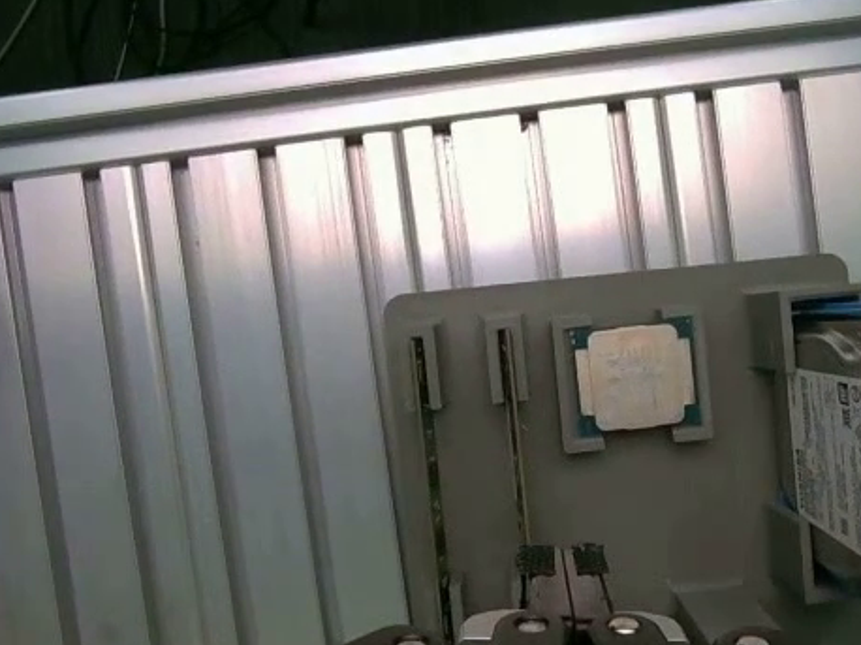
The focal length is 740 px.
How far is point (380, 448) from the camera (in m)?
0.331
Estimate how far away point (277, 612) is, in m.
0.331
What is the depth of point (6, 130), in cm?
32.7
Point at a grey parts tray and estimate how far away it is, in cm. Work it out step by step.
Pixel: (499, 456)
Opposite edges: (394, 466), (774, 431)
Span in pixels = √((774 - 394)² + (466 - 431)²) = 382 px
True span ≈ 16.8 cm
Distance from the camera = focal length · true span / span in pixels = 740 · 16.8 / 382 = 32.5 cm
